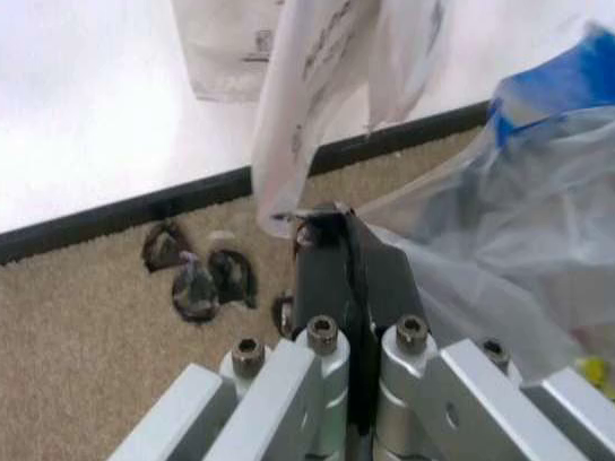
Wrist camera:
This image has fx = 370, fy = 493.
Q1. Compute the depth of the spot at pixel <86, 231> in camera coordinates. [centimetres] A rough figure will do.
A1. The spot at pixel <86, 231> sits about 50 centimetres away.

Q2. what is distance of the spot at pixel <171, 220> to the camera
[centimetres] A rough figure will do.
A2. 53 centimetres, roughly.

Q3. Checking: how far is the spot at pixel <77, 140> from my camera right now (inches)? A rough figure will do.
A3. I'd say 15 inches.

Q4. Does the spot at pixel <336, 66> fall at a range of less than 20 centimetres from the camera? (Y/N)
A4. N.

